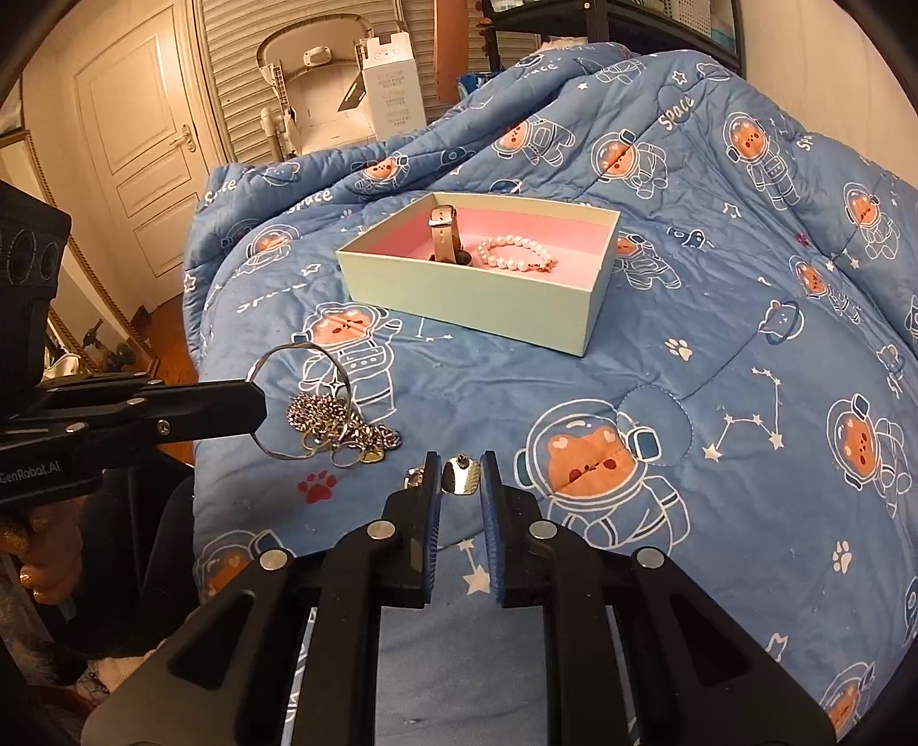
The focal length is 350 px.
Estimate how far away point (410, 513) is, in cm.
8.7
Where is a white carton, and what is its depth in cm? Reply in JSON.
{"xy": [393, 92], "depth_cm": 56.7}
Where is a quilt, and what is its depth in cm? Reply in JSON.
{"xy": [716, 356], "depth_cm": 20.2}
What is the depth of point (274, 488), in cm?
16.4
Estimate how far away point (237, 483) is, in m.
0.17
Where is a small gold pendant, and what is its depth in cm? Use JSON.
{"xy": [459, 476], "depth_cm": 11.5}
